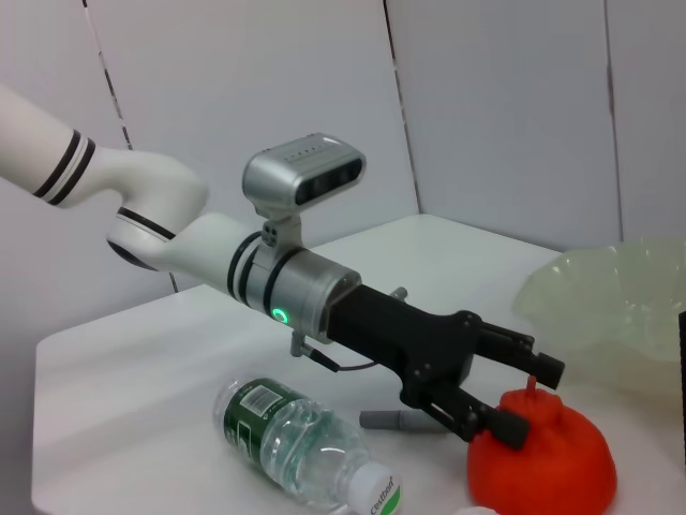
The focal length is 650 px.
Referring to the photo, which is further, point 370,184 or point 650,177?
point 370,184

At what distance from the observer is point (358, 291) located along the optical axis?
43.7cm

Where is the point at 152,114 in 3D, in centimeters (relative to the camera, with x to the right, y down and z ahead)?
(-26.3, -19.3, 87.1)

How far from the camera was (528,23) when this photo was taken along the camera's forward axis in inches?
27.89

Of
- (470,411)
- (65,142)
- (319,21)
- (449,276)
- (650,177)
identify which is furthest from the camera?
(319,21)

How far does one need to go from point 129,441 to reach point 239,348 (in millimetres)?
166

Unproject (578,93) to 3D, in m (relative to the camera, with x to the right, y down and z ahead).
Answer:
(0.237, -0.172, 0.680)

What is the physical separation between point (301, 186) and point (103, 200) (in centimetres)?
56.1

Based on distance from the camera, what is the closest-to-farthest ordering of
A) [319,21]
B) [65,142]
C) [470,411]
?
[470,411], [65,142], [319,21]

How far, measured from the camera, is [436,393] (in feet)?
1.258

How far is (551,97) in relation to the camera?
2.345 feet

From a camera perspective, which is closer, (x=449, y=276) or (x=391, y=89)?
(x=449, y=276)

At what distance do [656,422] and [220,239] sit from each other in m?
0.330

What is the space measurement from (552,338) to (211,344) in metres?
0.375

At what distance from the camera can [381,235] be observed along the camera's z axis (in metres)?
0.985

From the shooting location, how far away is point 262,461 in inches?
17.54

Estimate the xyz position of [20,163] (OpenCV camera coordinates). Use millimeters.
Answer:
(-228, -66, 455)

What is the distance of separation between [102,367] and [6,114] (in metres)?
0.357

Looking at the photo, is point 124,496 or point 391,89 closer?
point 124,496

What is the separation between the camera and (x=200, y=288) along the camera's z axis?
914mm

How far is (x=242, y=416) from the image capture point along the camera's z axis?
1.529 feet

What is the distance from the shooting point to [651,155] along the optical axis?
2.047ft

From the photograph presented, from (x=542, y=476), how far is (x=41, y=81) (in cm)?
73.6
